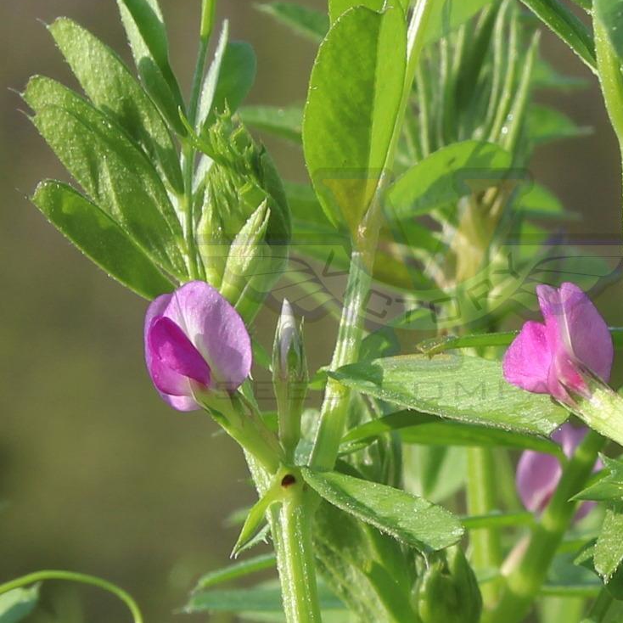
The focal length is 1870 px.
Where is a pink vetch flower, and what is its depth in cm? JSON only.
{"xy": [195, 345], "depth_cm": 16.9}
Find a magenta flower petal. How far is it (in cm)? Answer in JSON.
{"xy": [169, 398], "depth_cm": 17.2}
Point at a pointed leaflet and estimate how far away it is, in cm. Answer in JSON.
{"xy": [455, 390], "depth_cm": 17.1}
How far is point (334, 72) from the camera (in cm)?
17.3
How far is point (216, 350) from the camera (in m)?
0.17
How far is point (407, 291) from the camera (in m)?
0.23
